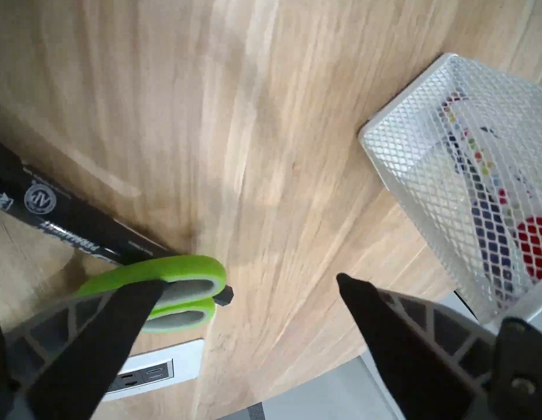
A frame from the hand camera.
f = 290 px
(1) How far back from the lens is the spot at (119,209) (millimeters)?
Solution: about 120 millimeters
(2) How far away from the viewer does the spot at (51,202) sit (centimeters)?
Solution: about 8.8 centimeters
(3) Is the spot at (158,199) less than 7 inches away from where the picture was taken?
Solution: yes
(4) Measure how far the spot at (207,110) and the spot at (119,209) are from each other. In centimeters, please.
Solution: about 5.9 centimeters
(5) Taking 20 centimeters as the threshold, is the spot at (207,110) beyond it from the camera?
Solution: no
